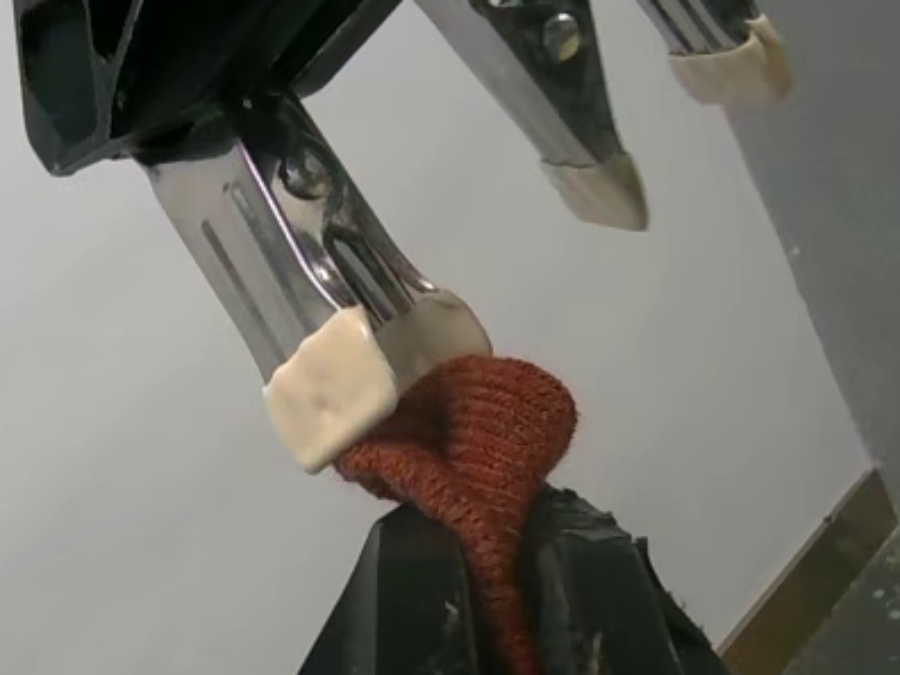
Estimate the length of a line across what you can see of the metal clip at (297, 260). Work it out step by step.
Real size ≈ 3.7 cm
Endpoints: (203, 125), (396, 403)
Apparent size = √((396 - 203)² + (403 - 125)²) = 338 px
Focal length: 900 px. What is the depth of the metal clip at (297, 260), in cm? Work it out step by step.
Depth = focal length × real size / apparent size = 900 × 3.7 / 338 = 9.9 cm
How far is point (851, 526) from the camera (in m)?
1.084
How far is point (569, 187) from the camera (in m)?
0.176
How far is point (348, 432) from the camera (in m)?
0.095
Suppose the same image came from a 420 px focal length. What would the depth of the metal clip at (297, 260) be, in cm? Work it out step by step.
Depth = focal length × real size / apparent size = 420 × 3.7 / 338 = 4.6 cm
